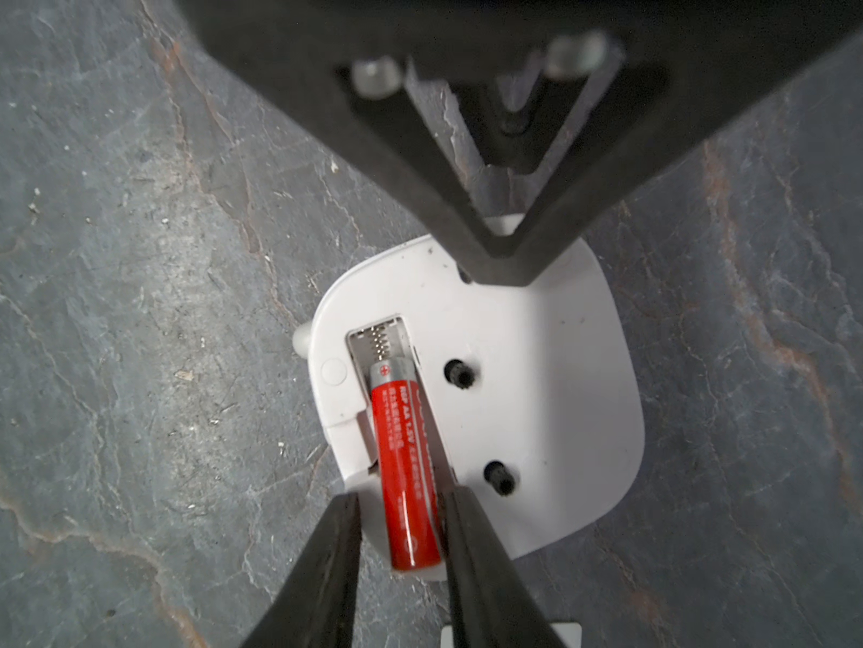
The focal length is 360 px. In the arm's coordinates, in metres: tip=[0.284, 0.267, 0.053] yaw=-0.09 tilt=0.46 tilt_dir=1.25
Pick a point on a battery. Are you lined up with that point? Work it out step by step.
Battery: at (405, 464)
Where the gripper would land: (405, 520)
Error right in the image ≈ 0.000 m
Error up in the image ≈ 0.013 m
Image right, in the arm's axes = (cos(yaw), sin(yaw)) = (cos(-0.09), sin(-0.09)) = (0.996, -0.090)
Image up, in the arm's axes = (-sin(yaw), cos(yaw)) = (0.090, 0.996)
Move = error right · image right + error up · image up = 0.000 · (0.996, -0.090) + 0.013 · (0.090, 0.996) = (0.001, 0.013) m
New position = tip + move = (0.284, 0.267) + (0.001, 0.013) = (0.285, 0.280) m
Distance to move = √(0.001² + 0.013²) = 0.013 m
Lined up (within 0.02 m)? 0.013 < 0.02, so yes
